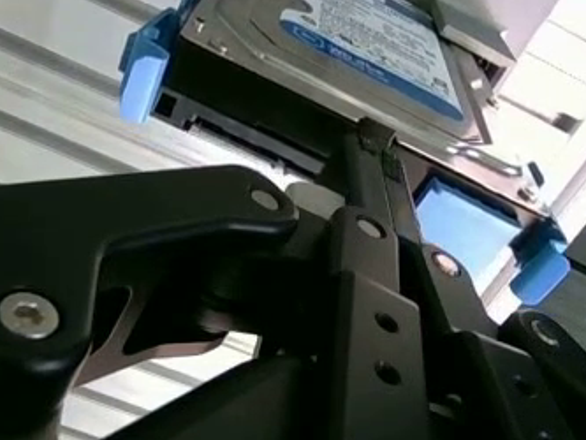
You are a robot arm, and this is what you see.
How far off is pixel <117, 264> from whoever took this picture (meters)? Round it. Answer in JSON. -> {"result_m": 0.09}
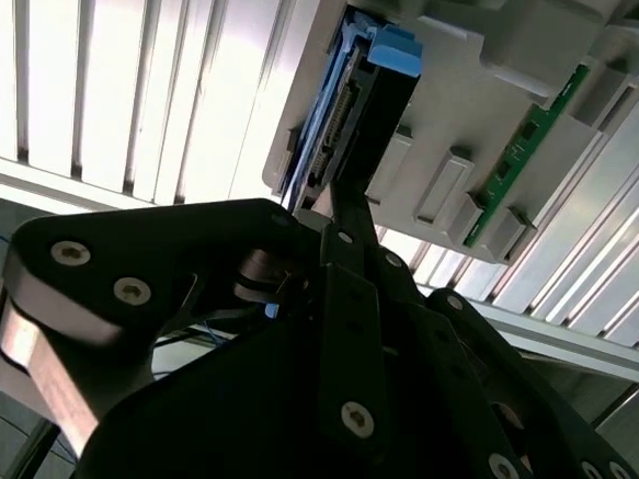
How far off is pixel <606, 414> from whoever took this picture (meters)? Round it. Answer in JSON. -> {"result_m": 1.52}
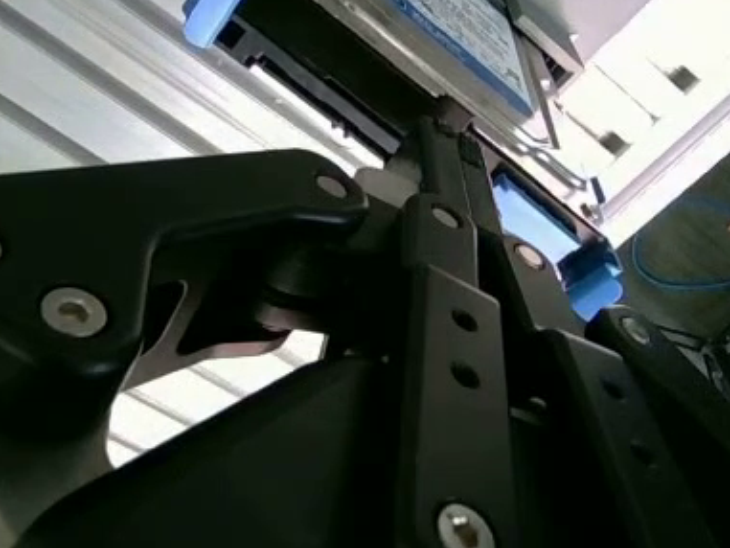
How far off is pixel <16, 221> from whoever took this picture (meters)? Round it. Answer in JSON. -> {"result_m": 0.08}
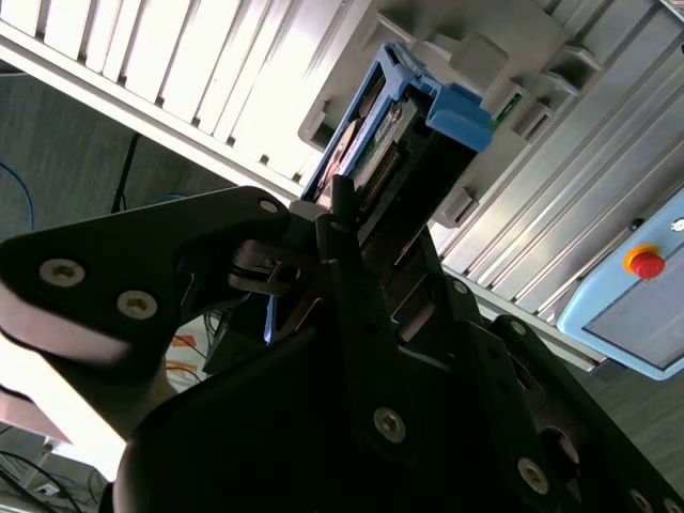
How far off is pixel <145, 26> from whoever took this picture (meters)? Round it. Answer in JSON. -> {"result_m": 0.39}
